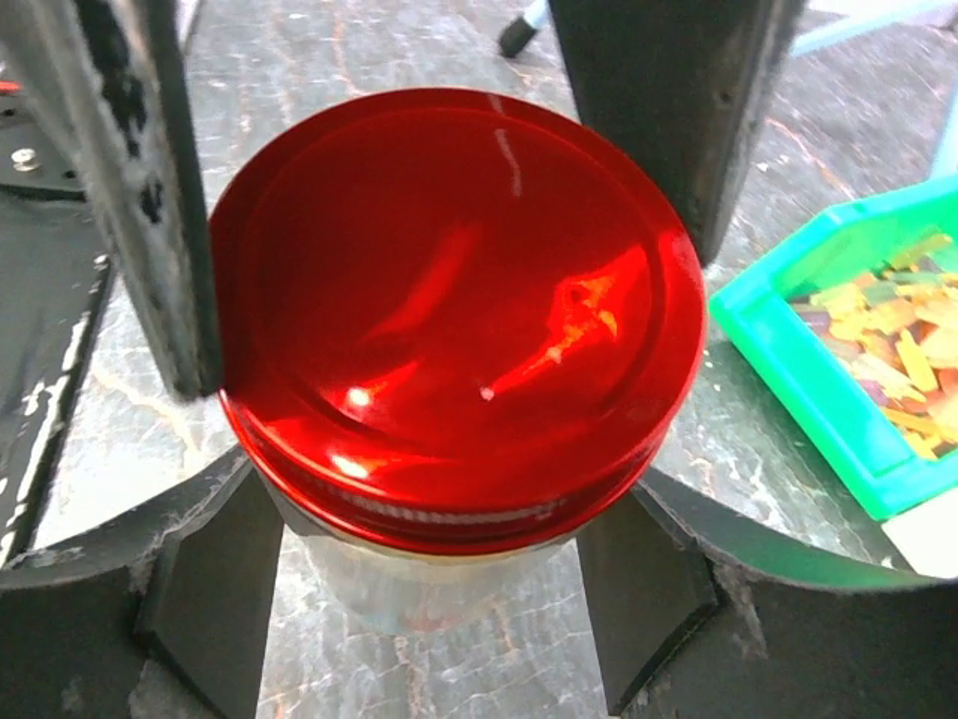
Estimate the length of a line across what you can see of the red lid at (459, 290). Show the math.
True size: about 6.3 cm
Edge pixels: (444, 90), (480, 553)
Size in the image = sqrt((480 - 444)^2 + (553 - 90)^2) = 464 px
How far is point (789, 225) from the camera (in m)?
0.40
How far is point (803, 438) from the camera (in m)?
0.31
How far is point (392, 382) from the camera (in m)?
0.07
